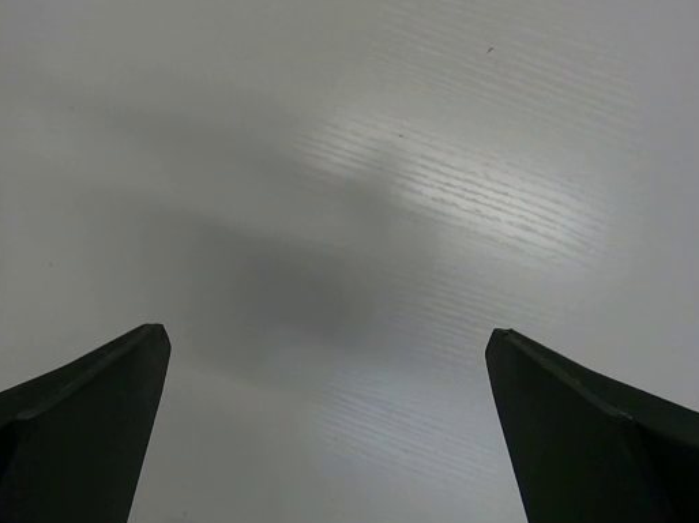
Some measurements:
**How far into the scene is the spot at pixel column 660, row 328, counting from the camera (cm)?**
29.4 centimeters.

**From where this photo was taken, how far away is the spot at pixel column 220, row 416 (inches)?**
12.3 inches.

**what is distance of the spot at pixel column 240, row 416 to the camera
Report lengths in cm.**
31.2 centimeters.

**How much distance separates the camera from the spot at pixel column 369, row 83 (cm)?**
28.1 centimeters.

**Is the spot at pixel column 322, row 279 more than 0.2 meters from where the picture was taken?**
Yes.

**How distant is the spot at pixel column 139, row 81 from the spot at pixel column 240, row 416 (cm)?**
19.7 centimeters.

